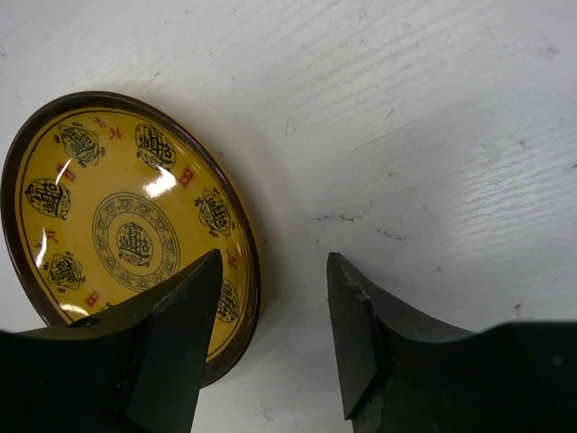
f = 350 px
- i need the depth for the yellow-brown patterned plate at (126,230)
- Approximately 7.1 in.
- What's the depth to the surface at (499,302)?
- Approximately 5.3 in.
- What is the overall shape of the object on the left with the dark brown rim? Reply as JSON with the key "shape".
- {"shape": "round"}
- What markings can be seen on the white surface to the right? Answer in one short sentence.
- The white surface has scuffs and small dark scratches on it.
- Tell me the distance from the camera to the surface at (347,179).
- Approximately 5.5 in.
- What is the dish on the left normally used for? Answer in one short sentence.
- It is normally used for holding or serving food.
